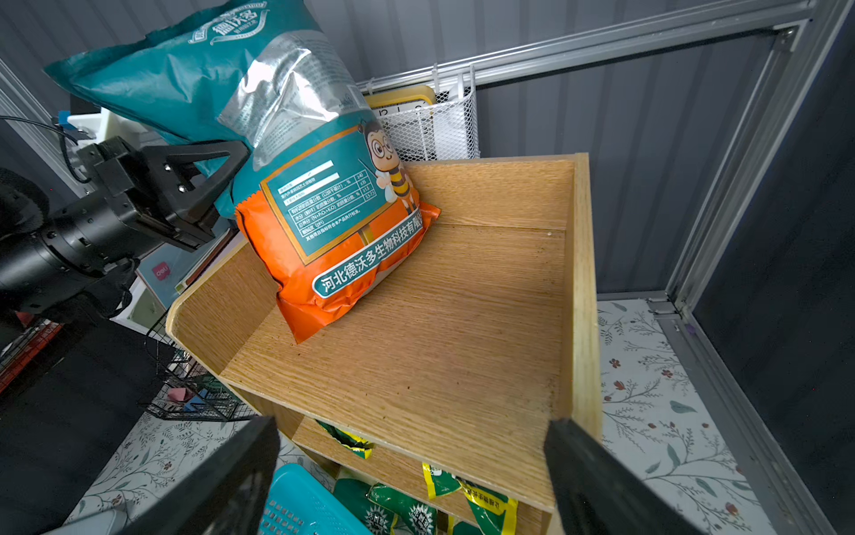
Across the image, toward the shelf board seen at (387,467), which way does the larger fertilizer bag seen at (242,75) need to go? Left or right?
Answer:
right
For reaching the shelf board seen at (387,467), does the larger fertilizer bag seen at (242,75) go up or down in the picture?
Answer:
down
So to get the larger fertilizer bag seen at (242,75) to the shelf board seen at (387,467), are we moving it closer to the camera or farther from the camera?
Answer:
farther
